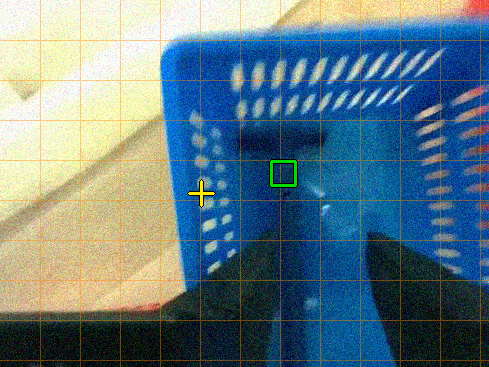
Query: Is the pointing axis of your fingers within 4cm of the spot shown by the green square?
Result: yes
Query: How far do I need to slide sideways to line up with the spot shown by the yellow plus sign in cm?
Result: 3.9cm to the left
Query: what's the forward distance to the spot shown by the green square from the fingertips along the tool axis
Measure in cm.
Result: 4.8cm
